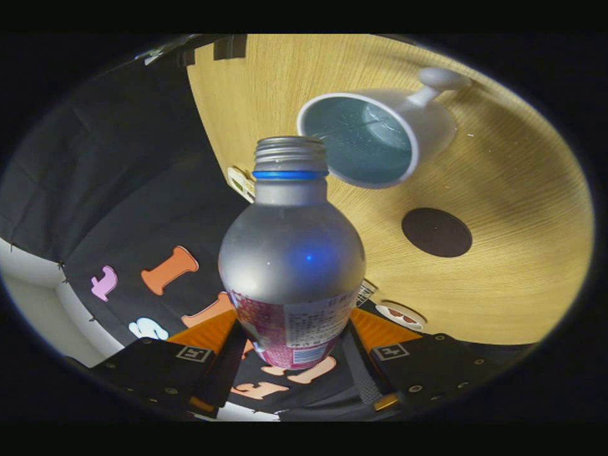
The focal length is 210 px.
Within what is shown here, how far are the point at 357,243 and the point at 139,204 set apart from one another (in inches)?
28.77

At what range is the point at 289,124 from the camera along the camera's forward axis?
221 millimetres

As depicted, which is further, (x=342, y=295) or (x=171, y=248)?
(x=171, y=248)

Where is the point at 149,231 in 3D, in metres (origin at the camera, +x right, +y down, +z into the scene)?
(-0.498, 0.007, 0.537)

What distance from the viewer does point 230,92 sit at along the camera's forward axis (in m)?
0.232

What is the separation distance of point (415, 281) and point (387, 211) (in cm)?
14.8

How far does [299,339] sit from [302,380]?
772mm

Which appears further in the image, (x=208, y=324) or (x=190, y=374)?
(x=208, y=324)

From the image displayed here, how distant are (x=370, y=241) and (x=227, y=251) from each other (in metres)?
0.247

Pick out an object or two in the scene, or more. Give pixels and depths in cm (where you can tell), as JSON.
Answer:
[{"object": "coaster", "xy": [436, 232], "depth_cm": 18.2}, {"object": "table", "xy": [509, 190]}]

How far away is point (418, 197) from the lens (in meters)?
0.172

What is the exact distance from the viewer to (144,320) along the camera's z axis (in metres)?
0.478

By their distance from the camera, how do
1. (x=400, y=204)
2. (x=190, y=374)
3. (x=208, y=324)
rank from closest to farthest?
(x=190, y=374), (x=208, y=324), (x=400, y=204)

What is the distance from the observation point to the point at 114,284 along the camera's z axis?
1.527 ft

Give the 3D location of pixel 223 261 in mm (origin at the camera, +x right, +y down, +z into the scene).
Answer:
(-35, 17, 84)

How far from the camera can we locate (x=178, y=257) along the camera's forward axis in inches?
22.06

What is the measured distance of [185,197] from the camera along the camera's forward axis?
0.595m

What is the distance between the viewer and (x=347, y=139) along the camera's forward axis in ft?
0.400
